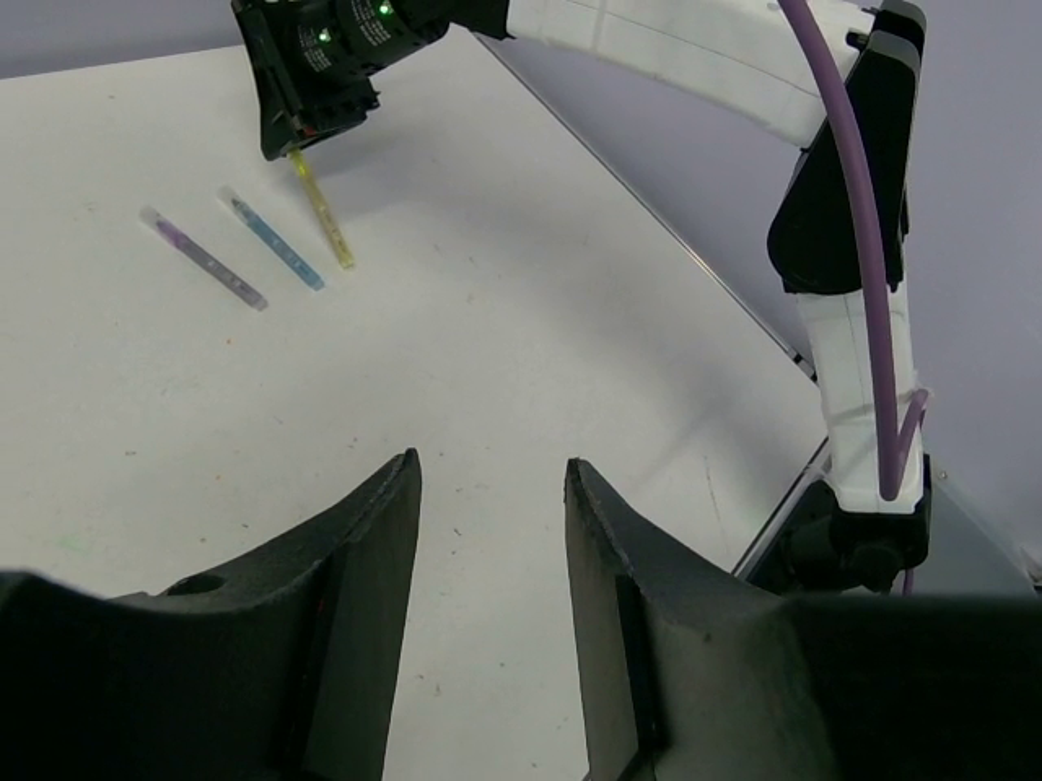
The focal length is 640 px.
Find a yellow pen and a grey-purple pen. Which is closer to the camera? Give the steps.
Yellow pen: at (323, 212), depth ≈ 56.8 cm
Grey-purple pen: at (179, 239), depth ≈ 50.1 cm
Comparison: 50.1 < 56.8
Answer: grey-purple pen
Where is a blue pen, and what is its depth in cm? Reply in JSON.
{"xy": [230, 196], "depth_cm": 54.3}
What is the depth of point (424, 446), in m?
0.499
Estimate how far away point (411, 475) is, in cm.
13.2
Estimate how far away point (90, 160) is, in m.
0.505
